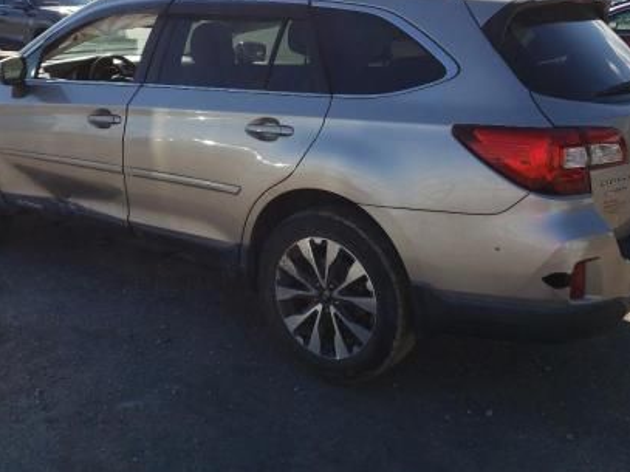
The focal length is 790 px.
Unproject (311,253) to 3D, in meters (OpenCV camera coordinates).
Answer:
(-0.01, 0.07, 3.54)

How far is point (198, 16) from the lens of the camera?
3.99m

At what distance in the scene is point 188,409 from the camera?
136 inches

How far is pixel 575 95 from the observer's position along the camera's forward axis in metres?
3.17

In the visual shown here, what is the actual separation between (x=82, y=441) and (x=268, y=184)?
1325 mm

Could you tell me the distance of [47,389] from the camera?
3576 mm

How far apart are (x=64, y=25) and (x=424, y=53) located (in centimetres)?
239

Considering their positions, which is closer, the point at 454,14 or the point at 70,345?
the point at 454,14

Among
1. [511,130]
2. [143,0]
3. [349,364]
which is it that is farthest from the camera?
[143,0]

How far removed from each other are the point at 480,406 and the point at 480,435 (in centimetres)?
24

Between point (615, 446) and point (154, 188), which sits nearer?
point (615, 446)

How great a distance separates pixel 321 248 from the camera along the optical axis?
351cm

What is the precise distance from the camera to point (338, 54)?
3.49m

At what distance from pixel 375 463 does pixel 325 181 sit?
1.14 metres

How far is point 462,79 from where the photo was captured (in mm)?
3150

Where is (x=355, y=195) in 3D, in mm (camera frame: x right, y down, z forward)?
(167, -168, 3298)

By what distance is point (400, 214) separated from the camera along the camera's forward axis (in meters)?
3.20

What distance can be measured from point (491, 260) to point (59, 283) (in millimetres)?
2756

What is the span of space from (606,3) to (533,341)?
182cm

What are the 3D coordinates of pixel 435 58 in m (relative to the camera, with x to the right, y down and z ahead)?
(0.50, -0.73, 3.24)

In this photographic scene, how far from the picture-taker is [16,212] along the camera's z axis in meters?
5.00

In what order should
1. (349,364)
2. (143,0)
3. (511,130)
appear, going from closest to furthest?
(511,130) → (349,364) → (143,0)
